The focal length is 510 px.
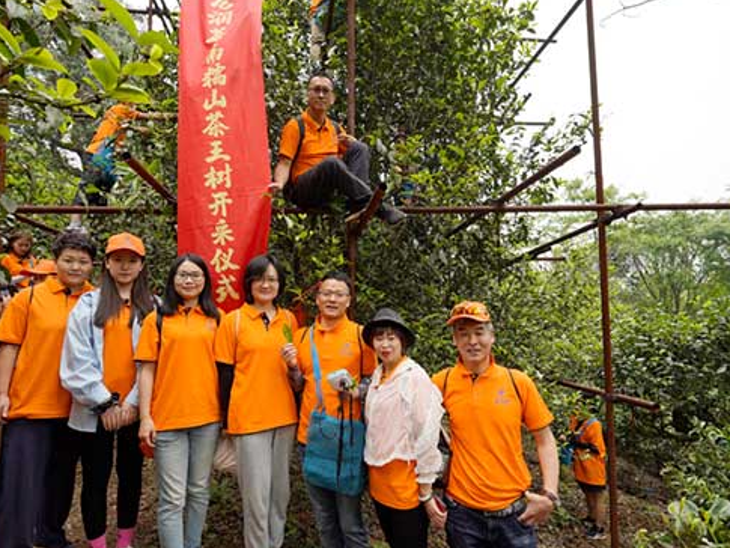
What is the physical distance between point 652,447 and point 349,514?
24.2ft

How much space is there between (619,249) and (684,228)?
255cm

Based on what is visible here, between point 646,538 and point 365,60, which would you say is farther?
point 365,60

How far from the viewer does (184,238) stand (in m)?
3.15

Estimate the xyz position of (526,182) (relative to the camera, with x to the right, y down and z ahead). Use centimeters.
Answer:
(115, -65, 368)

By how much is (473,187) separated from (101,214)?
2768mm

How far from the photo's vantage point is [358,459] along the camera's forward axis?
2.67m

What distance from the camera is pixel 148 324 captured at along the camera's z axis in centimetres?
270

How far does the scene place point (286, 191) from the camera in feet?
11.7

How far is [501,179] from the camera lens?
4.16 metres

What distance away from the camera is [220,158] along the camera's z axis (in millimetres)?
3229

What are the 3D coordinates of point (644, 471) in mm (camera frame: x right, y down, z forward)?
(4634, 3286, 8562)

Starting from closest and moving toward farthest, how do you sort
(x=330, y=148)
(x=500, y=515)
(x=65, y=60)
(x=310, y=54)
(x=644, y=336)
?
(x=500, y=515), (x=330, y=148), (x=310, y=54), (x=644, y=336), (x=65, y=60)

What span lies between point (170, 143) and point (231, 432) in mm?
2395

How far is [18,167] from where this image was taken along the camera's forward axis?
9.21 feet

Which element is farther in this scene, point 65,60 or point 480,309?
point 65,60

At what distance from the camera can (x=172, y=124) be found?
3.94 m

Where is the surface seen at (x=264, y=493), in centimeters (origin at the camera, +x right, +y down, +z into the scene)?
(-55, 119, 273)

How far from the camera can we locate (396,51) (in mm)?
4279

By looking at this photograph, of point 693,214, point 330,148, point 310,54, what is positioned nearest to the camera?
point 330,148

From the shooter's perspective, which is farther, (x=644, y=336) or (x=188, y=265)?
(x=644, y=336)

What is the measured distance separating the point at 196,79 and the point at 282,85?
0.77m

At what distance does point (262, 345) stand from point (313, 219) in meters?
1.07
